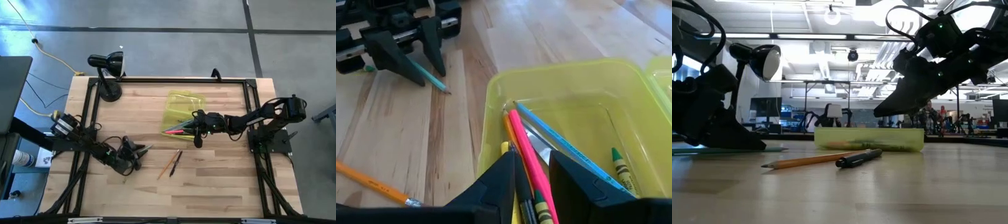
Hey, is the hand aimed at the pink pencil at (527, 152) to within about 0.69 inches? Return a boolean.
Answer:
False
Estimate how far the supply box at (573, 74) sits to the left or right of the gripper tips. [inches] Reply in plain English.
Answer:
About 2.1 inches right.
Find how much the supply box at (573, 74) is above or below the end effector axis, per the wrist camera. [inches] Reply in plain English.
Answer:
The supply box at (573, 74) is 1.0 inches up.
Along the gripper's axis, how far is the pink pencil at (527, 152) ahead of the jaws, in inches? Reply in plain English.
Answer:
About 2.5 inches, forward only.
